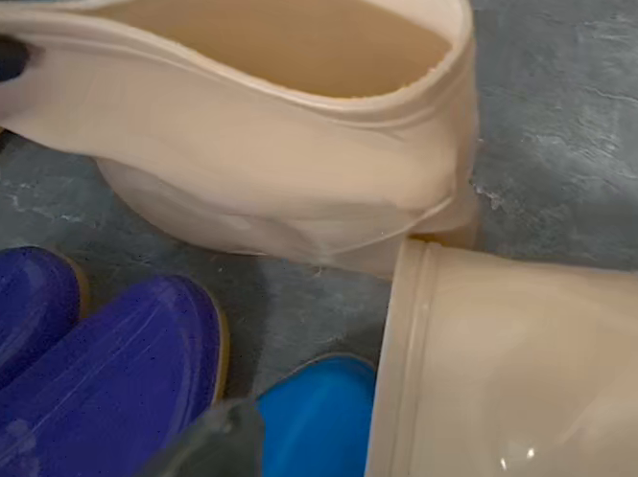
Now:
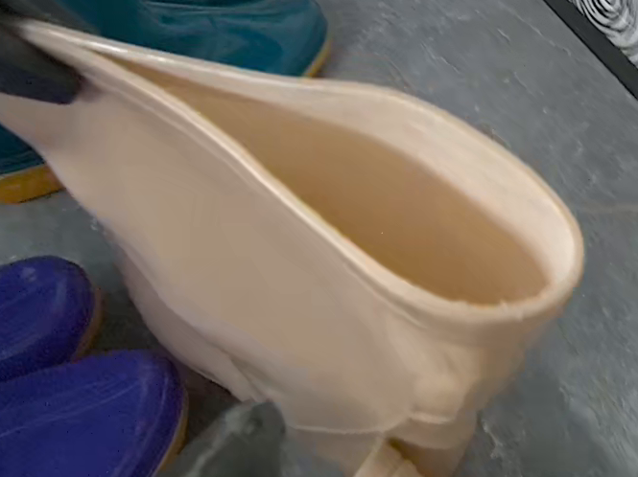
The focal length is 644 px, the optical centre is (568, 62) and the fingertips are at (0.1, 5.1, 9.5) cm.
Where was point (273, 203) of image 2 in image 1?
[228, 84]
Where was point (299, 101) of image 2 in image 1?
out of view
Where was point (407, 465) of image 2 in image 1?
[432, 245]
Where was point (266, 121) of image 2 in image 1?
[182, 8]
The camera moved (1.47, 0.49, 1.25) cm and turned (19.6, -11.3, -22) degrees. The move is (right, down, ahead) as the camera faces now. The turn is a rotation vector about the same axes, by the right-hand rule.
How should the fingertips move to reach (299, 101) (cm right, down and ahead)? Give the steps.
In image 1: out of view, so can't triangulate
Depth by eye ≈ 15.1 cm
Right of the camera = (x - centre x) · depth / focal length = (299 - 568) · 15.1 / 644 = -6.3 cm
Down from the camera = (y - centre y) · depth / focal length = (101 - 62) · 15.1 / 644 = 0.9 cm
From the fingertips = (right, down, depth) - fingertips = (-6.3, 0.9, 15.1) - (0.1, 5.1, 9.5) = (-6.4, -4.2, 5.6) cm
Between the fingers? no
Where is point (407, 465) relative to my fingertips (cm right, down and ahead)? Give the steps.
In image 1: (432, 245)
Lens distortion: small, but non-square pixels can throw off triangulation
Depth by eye ≈ 27.3 cm
Right of the camera ≈ -6.9 cm
Down from the camera ≈ 16.0 cm
From the fingertips = (right, down, depth) - fingertips = (-6.9, 16.0, 27.3) - (0.1, 5.1, 9.5) = (-7.0, 10.9, 17.8) cm
Between the fingers? no
